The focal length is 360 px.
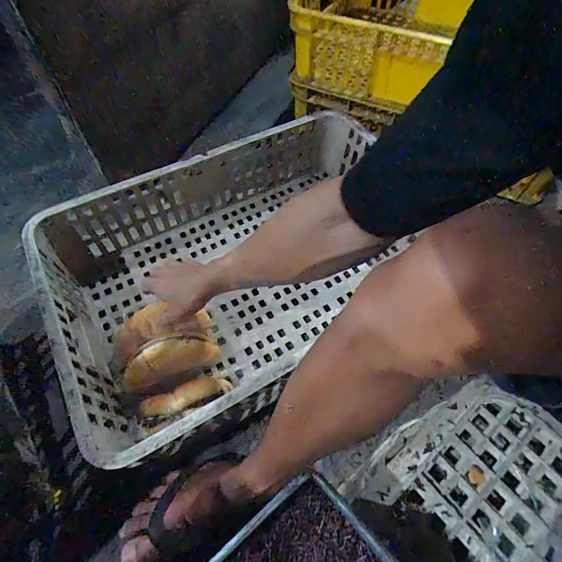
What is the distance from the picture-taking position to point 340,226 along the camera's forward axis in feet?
1.022

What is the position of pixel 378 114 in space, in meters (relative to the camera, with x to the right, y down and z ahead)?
(0.202, -0.345, 0.735)

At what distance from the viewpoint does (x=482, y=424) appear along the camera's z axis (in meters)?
0.333

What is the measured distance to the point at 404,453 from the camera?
318 millimetres

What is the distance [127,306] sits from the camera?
62.2 centimetres

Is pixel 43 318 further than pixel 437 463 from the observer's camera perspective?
Yes

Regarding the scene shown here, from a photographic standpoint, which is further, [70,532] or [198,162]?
[198,162]

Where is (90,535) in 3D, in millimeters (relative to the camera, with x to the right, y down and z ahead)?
(-243, 327, 455)

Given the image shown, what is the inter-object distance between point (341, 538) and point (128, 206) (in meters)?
0.585

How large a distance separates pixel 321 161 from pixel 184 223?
0.319 metres

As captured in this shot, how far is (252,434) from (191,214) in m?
0.426

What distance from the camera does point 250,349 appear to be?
0.586 meters

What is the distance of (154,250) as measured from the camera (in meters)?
0.690

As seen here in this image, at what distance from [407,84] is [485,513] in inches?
27.82

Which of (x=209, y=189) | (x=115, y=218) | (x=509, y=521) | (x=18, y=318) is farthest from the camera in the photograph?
(x=209, y=189)

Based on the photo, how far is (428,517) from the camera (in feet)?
0.962

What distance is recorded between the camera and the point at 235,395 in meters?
0.415

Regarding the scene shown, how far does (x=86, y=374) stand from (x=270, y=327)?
11.11 inches

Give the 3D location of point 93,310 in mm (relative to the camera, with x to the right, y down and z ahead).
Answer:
(-324, 50, 612)

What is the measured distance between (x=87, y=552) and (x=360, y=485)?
37.8cm

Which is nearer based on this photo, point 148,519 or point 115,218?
point 148,519

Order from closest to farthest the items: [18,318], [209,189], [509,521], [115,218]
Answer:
[509,521] → [18,318] → [115,218] → [209,189]

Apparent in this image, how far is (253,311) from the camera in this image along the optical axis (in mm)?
625
